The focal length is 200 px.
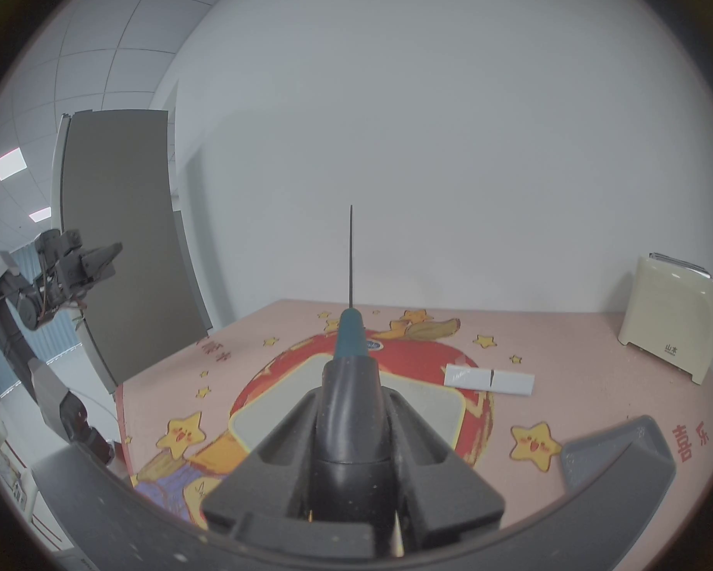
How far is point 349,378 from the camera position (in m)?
0.061

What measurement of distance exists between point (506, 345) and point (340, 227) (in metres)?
0.463

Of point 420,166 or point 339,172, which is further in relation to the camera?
point 339,172

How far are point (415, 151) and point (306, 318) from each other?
0.490m

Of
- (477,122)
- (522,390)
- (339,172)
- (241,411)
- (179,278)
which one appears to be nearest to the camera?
(522,390)

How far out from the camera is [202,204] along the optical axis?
840 mm

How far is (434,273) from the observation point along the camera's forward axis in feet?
1.476

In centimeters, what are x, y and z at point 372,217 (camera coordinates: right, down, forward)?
(4.0, -16.6, 47.9)

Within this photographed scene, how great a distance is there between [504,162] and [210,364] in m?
0.737

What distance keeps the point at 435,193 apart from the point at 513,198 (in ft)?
0.543

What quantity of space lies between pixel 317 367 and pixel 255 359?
144 millimetres

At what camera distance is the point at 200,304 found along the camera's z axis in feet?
3.714

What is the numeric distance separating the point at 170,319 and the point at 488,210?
1.097m

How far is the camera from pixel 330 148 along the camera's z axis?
0.468 meters

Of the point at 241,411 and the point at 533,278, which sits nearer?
the point at 241,411

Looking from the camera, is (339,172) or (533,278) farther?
(339,172)

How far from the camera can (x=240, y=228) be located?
73.4 centimetres

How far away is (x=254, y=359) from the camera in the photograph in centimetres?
36.2

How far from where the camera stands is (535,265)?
338 millimetres

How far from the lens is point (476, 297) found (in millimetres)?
418

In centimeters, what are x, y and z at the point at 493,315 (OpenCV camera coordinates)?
(30.2, 6.5, 38.9)

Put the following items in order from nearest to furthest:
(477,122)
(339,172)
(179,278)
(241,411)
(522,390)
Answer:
(522,390) < (241,411) < (477,122) < (339,172) < (179,278)

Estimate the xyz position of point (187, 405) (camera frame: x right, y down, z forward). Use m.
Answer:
(-0.279, 0.197, 0.235)
